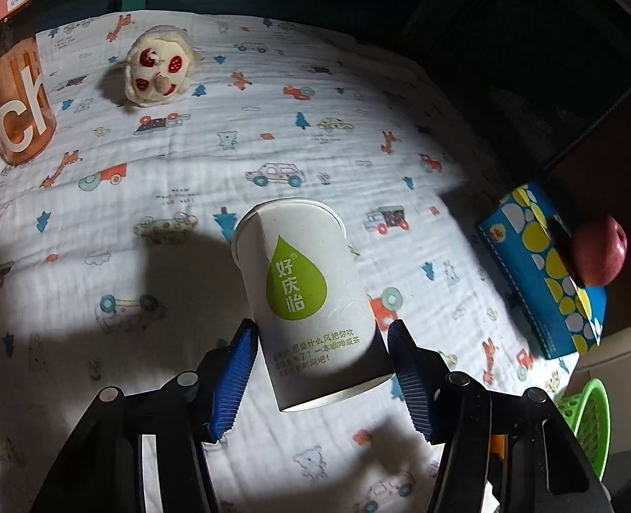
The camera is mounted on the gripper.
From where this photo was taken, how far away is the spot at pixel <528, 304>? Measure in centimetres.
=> 28.0
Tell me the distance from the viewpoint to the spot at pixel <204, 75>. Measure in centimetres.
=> 28.5
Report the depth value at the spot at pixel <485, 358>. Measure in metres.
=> 0.238
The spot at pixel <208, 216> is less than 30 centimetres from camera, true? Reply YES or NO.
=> YES
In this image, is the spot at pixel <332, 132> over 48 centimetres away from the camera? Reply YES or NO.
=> NO
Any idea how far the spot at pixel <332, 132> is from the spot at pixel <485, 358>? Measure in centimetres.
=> 30.2
